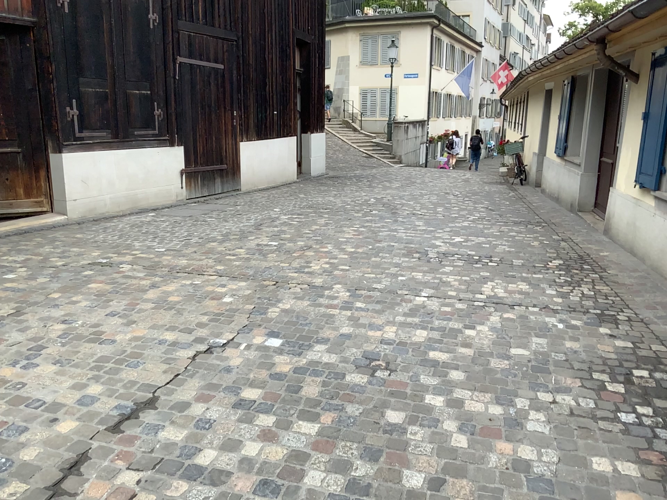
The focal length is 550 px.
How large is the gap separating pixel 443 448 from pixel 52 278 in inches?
143

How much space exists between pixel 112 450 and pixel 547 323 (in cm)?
270

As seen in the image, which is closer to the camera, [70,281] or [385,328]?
[385,328]

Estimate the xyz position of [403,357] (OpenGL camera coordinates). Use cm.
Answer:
(43, -60, -312)

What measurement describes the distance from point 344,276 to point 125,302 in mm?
1720

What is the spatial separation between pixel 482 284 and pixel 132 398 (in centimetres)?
285

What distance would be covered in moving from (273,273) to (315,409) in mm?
2213

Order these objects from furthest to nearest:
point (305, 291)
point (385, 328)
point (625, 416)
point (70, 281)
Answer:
point (70, 281), point (305, 291), point (385, 328), point (625, 416)

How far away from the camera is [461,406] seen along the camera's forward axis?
2598 millimetres

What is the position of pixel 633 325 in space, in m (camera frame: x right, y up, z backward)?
(1.97, -0.49, -3.58)

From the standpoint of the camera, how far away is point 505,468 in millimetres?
2154

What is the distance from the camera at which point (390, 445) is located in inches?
91.0

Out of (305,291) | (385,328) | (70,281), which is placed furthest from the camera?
(70,281)

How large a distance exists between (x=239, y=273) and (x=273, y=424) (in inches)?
93.5

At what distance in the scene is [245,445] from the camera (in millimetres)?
2314

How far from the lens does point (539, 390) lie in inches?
107

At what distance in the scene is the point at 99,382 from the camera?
9.25 ft

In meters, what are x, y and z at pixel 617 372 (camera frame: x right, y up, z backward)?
(1.53, -0.64, -2.92)

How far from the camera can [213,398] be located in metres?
2.68

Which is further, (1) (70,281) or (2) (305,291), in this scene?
(1) (70,281)

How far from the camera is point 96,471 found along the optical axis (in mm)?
2137

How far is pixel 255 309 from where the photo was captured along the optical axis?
3844 mm

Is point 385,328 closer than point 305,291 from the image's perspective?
Yes
